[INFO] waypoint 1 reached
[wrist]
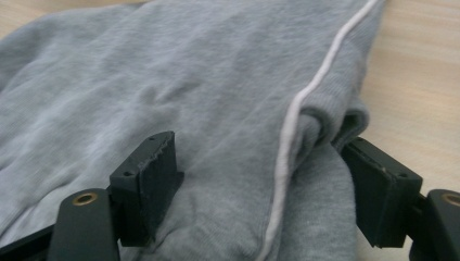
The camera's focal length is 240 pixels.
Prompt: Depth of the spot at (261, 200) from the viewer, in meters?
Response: 0.080 m

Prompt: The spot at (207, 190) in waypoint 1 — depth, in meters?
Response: 0.086 m

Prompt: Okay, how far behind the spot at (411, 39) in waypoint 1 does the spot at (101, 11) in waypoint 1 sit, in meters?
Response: 0.031 m

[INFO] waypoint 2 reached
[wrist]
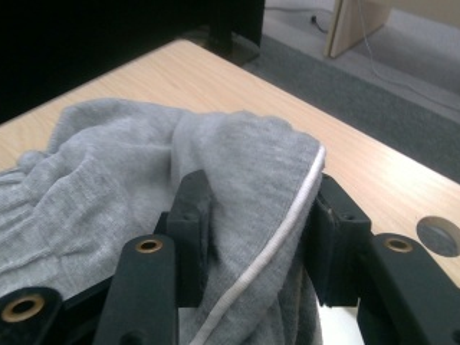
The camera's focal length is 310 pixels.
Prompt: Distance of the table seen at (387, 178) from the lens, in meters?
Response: 0.398 m

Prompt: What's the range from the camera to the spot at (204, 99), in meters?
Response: 0.498 m

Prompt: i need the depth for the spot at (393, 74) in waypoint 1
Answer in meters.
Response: 0.127 m

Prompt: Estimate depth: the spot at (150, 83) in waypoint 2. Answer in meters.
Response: 0.530 m

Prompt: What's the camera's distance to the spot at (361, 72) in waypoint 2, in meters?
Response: 1.777 m

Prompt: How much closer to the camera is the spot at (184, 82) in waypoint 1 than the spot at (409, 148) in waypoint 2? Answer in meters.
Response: 1.306 m

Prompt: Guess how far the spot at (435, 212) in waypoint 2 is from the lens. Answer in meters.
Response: 0.367 m

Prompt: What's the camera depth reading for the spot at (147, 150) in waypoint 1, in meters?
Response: 0.078 m

